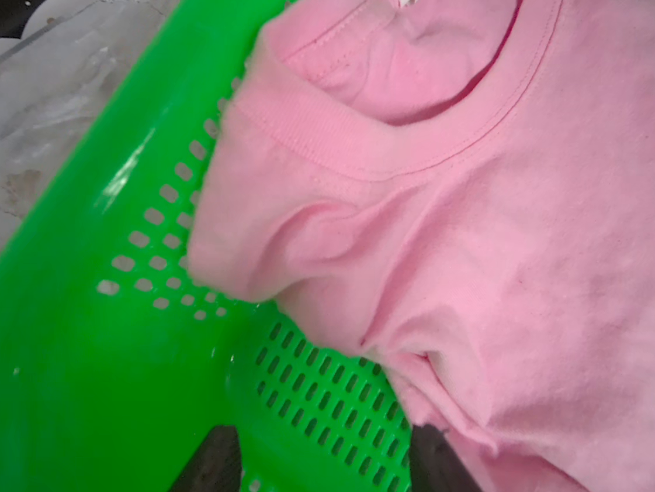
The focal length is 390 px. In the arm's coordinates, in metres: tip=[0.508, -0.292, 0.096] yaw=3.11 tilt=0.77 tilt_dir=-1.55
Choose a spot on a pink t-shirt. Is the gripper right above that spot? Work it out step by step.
Pink t-shirt: pixel (544, 181)
Where the gripper would land: (339, 401)
Offset right in the picture: about 0.086 m
Offset up in the picture: about 0.083 m
Picture right, in the arm's axes = (cos(yaw), sin(yaw)) = (cos(3.11), sin(3.11)) = (-1.000, 0.032)
Picture up, in the arm's axes = (-sin(yaw), cos(yaw)) = (-0.032, -1.000)
Move = offset right * picture right + offset up * picture up = 0.086 * (-1.000, 0.032) + 0.083 * (-0.032, -1.000) = (-0.089, -0.080) m
Target = tip + move = (0.508, -0.292) + (-0.089, -0.080) = (0.419, -0.372) m
Length of the move = sqrt((-0.089)^2 + (-0.080)^2) = 0.120 m
Lined up (within 0.02 m)? 0.120 >= 0.02, so no
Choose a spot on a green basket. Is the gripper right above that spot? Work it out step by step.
Green basket: pixel (104, 358)
Where the gripper would land: (339, 401)
Offset right in the picture: about -0.067 m
Offset up in the picture: about 0.018 m
Picture right, in the arm's axes = (cos(yaw), sin(yaw)) = (cos(3.11), sin(3.11)) = (-1.000, 0.032)
Picture up, in the arm's axes = (-sin(yaw), cos(yaw)) = (-0.032, -1.000)
Move = offset right * picture right + offset up * picture up = -0.067 * (-1.000, 0.032) + 0.018 * (-0.032, -1.000) = (0.066, -0.020) m
Target = tip + move = (0.508, -0.292) + (0.066, -0.020) = (0.574, -0.312) m
Length of the move = sqrt(0.066^2 + (-0.020)^2) = 0.069 m
Lined up (within 0.02 m)? 0.069 >= 0.02, so no
